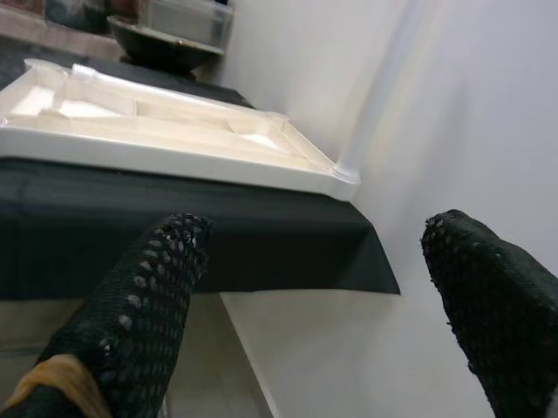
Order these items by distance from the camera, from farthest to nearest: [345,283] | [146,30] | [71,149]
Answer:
[146,30], [345,283], [71,149]

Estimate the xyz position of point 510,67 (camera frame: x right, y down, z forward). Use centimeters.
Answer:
(27.8, -16.6, 42.8)

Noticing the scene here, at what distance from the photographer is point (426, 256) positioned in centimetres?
9.8

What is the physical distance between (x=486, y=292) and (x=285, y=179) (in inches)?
17.72

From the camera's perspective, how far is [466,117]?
470mm

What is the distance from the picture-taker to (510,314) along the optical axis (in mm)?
67

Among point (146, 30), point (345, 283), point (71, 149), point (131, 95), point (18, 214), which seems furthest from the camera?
point (146, 30)

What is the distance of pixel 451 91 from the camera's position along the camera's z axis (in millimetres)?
490

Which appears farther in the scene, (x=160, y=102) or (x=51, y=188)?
(x=160, y=102)

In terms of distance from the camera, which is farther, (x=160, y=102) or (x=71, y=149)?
(x=160, y=102)

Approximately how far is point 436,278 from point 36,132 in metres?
0.444

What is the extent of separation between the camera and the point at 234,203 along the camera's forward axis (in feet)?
1.477

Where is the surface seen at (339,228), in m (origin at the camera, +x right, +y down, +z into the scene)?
(0.082, 0.032, 0.485)

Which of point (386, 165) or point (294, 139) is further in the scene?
point (294, 139)

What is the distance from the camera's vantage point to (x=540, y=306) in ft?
0.202

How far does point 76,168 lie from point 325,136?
476 millimetres

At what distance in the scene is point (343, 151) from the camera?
54.9 cm

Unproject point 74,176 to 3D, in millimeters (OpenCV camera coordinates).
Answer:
(-225, -31, 388)

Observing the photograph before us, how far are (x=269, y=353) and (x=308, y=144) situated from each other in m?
0.529

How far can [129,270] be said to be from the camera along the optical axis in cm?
6.9

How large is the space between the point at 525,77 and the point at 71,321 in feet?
1.657

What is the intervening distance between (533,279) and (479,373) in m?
0.025

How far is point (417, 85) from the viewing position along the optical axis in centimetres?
54.0
